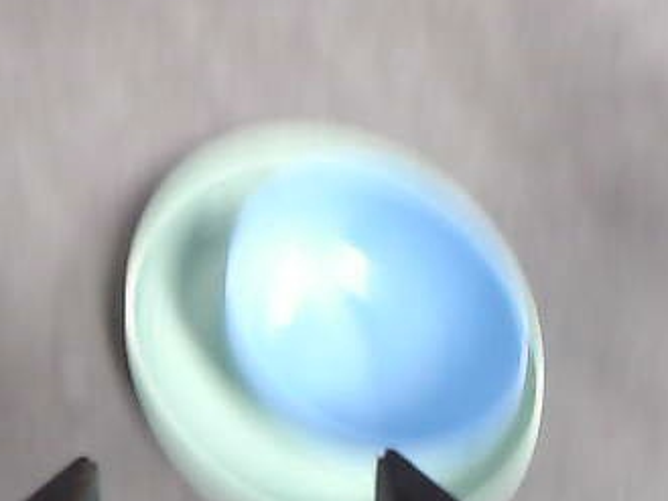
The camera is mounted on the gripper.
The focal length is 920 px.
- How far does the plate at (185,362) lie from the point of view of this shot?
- I'd estimate 39.4 cm.
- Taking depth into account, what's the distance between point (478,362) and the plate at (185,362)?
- Looks like 12.9 cm.
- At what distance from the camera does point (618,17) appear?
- Looks like 63.6 cm.
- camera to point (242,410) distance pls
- That's 39.7 cm.
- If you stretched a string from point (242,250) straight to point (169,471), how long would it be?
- approx 10.7 cm
